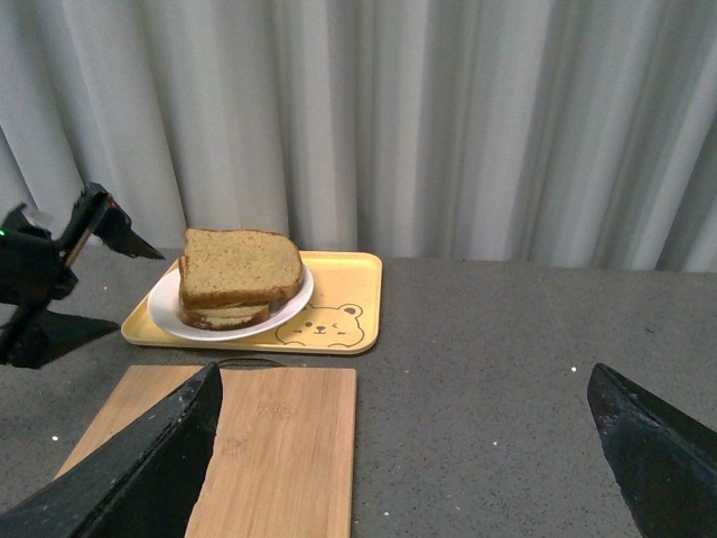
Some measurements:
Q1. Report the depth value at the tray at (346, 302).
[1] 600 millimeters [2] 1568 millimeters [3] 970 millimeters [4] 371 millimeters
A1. [1]

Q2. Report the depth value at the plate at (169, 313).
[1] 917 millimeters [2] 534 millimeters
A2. [2]

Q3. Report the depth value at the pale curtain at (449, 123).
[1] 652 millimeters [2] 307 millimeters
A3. [1]

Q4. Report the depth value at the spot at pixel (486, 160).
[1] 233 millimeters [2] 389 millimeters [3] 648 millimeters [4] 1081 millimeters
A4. [3]

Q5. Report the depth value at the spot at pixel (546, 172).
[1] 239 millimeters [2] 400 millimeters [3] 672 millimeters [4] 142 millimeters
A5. [3]

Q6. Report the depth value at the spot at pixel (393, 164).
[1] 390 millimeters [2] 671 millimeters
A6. [2]

